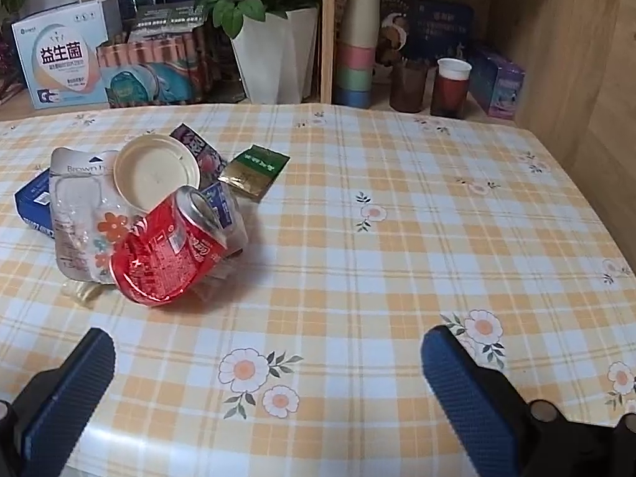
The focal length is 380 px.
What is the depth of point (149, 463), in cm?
22.9
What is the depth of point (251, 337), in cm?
30.7
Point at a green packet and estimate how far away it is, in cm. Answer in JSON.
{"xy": [257, 167], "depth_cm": 47.5}
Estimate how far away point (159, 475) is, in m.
0.225
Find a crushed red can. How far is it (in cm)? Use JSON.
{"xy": [170, 248], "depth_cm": 31.6}
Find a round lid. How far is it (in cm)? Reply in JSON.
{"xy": [153, 167], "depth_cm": 39.8}
